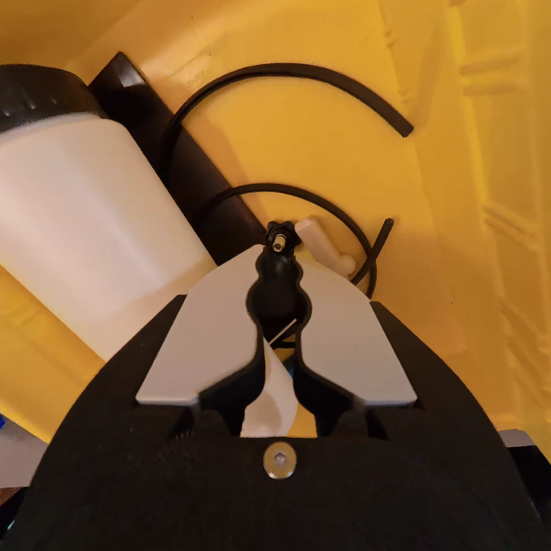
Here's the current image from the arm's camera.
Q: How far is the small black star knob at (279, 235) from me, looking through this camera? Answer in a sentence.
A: Along the camera's viewing axis, the small black star knob at (279, 235) is 0.150 metres out.
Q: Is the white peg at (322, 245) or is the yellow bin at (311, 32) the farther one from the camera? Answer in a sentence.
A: Of the white peg at (322, 245) and the yellow bin at (311, 32), the one with the larger depth is the white peg.
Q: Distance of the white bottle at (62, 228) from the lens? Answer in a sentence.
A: The depth of the white bottle at (62, 228) is 0.101 metres.
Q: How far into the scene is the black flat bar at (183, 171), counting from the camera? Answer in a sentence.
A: The black flat bar at (183, 171) sits 0.156 metres from the camera.
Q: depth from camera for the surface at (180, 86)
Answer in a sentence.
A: Looking through the camera, the surface at (180, 86) is about 0.136 metres away.
